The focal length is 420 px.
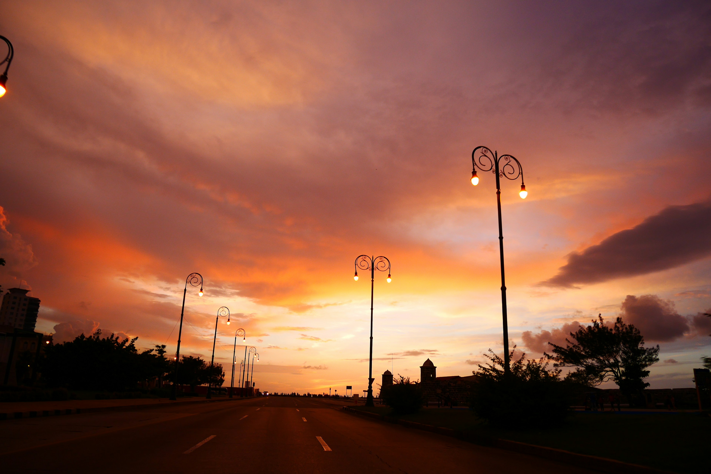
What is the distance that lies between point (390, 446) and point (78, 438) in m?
7.90

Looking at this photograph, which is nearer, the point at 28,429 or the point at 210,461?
the point at 210,461

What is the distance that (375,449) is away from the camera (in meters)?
11.0

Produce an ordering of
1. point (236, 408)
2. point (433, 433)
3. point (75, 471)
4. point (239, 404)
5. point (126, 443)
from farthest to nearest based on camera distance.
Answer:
point (239, 404), point (236, 408), point (433, 433), point (126, 443), point (75, 471)

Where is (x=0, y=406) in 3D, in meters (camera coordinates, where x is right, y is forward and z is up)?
(-14.76, 17.44, -7.06)

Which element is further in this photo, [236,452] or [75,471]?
[236,452]

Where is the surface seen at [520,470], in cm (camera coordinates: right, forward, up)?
(326, 831, -463)

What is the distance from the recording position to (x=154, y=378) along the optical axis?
6281 cm

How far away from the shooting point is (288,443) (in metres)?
11.5

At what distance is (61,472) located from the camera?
6.56m

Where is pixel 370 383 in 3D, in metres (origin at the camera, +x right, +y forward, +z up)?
(1.17, 33.88, -11.85)

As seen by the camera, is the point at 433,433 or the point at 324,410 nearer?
the point at 433,433

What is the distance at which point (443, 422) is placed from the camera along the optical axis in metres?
18.4

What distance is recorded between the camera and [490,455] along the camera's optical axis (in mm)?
10516

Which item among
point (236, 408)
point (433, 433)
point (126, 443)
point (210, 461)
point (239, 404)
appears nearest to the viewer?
point (210, 461)

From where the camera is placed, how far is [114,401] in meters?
28.2

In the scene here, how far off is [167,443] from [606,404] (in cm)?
4944

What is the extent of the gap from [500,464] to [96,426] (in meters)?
12.2

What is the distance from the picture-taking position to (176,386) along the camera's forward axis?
129ft

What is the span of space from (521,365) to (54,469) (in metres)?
13.5

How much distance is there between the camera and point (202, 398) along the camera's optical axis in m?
60.9

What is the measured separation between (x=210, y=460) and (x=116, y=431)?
5.83 m

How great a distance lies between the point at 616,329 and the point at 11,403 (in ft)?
178
